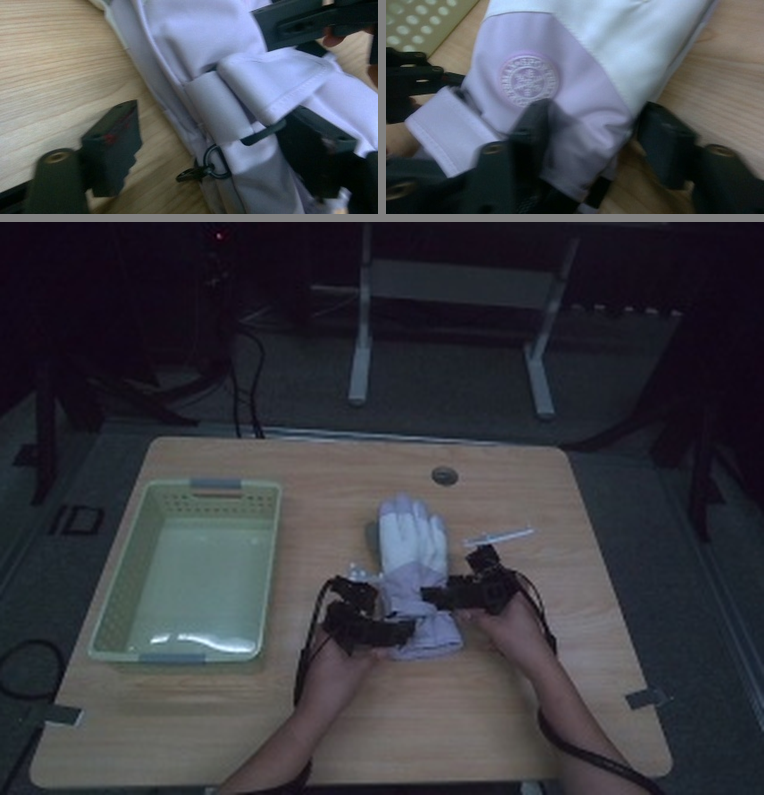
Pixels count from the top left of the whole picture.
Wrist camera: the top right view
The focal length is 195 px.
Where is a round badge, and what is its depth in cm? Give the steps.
Position in the image: (528, 80)
Endpoints: (519, 56), (536, 99)
Apparent span = √((536 - 519)² + (99 - 56)²) = 46 px
Actual span ≈ 2.2 cm
Depth = focal length · actual span / apparent span = 195 · 2.2 / 46 = 9.3 cm
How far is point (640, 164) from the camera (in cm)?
11.0
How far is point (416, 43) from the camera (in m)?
0.23
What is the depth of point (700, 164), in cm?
6.5
